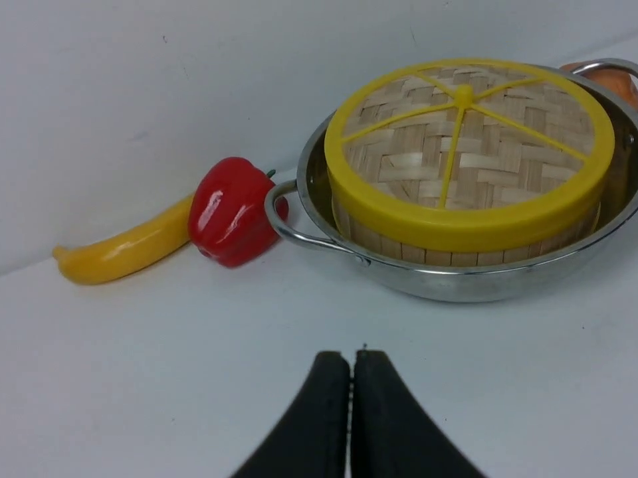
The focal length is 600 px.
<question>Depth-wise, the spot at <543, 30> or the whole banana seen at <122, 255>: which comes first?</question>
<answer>The whole banana seen at <122, 255></answer>
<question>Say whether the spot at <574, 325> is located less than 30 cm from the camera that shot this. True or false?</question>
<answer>False</answer>
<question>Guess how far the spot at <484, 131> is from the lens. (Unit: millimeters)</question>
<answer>442 mm</answer>
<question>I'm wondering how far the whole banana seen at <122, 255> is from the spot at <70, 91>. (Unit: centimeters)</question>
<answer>14.3 cm</answer>
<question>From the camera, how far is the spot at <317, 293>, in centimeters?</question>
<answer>49.6 cm</answer>
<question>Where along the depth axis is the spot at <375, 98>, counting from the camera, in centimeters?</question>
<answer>50.6 cm</answer>
